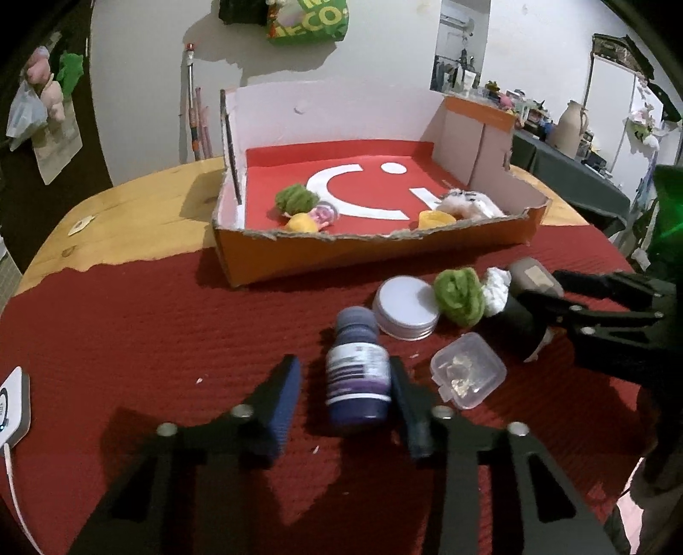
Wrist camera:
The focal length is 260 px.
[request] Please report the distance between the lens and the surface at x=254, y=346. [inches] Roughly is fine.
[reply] 5 in.
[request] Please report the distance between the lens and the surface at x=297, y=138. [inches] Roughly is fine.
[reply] 11 in.
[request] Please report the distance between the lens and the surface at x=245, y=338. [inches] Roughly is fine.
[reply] 5 in.
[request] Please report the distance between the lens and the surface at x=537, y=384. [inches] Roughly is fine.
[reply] 5 in.
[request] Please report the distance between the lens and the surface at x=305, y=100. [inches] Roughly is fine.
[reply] 9 in.
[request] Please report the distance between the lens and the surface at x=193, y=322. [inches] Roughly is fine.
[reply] 5 in.
